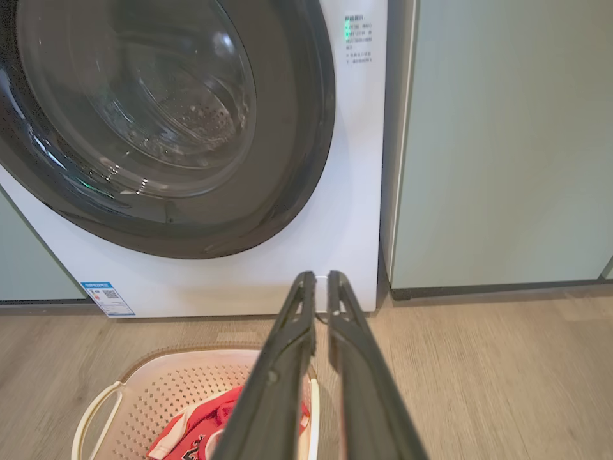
Q: Kindly provide the distance between the spot at pixel (589,285) and the spot at pixel (23,129).
(A) 0.540 metres (B) 1.085 metres (C) 0.268 metres (D) 0.134 metres
A: (B)
Q: Camera-to-spot at pixel (37,115) range?
(A) 0.064 metres (B) 0.225 metres (C) 0.422 metres (D) 0.120 metres
A: (C)
Q: Camera distance of the spot at pixel (589,285)?
(A) 0.674 metres (B) 1.281 metres
A: (A)
Q: Check whether the spot at pixel (162,156) lies at a greater depth than the spot at pixel (255,142).
(A) No (B) Yes
A: (B)
